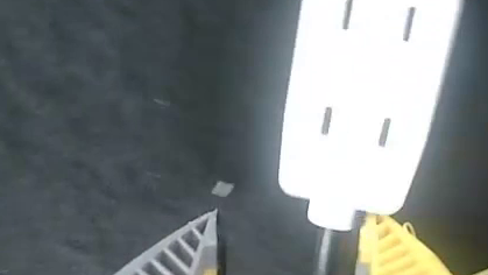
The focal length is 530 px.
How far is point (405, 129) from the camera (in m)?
0.113
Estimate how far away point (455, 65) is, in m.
0.122
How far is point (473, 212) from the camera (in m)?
0.128
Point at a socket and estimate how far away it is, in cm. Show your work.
Location: (367, 84)
Edges: (288, 87), (435, 112)
Span in pixels = √((435 - 288)² + (112 - 87)²) = 149 px
Actual span ≈ 3.2 cm
Distance = focal length × actual span / span in pixels = 530 × 3.2 / 149 = 11.4 cm
